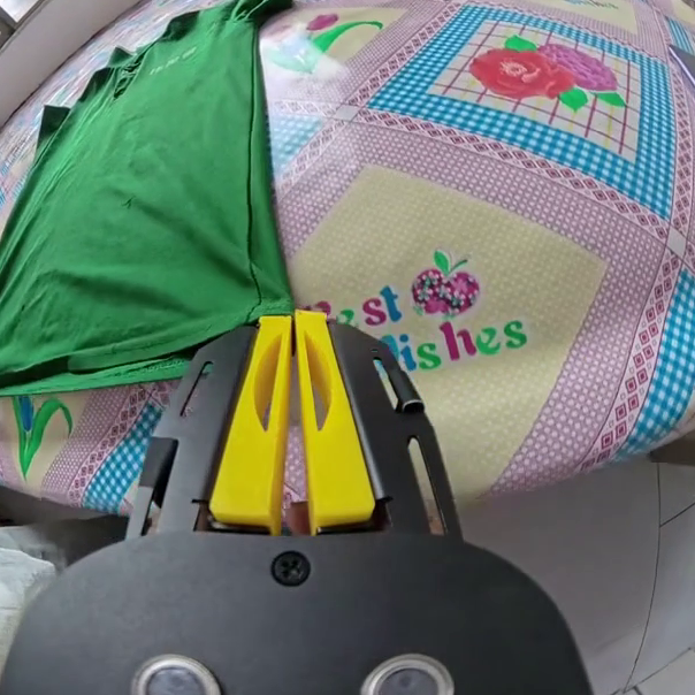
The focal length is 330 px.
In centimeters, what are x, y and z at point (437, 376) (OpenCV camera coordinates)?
(6.0, 1.9, 21.3)

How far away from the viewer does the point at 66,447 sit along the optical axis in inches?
10.54

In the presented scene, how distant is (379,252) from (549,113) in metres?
0.218

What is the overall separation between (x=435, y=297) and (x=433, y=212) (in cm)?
6.6

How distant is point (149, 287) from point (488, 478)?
31.4cm

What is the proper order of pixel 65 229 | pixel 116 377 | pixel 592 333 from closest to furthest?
pixel 592 333, pixel 116 377, pixel 65 229

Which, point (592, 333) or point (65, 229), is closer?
point (592, 333)

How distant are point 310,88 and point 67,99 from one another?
1.079 metres

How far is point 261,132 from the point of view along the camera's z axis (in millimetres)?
285

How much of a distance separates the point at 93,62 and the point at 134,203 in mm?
1192

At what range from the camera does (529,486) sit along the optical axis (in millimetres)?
183

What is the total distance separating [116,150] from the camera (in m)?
0.351

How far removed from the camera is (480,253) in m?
0.215

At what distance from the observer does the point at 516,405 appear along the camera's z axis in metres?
0.195

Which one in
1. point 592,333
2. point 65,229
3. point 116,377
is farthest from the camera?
point 65,229

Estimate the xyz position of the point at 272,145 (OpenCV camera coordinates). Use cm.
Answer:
(-7.1, -20.1, 28.2)

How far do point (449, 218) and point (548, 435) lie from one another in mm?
162

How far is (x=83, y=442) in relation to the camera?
26.4 centimetres

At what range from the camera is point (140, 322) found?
0.259 metres

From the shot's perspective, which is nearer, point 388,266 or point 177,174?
point 388,266

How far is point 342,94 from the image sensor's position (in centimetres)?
27.9

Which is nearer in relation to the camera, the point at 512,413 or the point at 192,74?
the point at 512,413

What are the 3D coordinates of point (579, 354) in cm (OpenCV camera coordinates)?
(15.7, 0.7, 19.2)
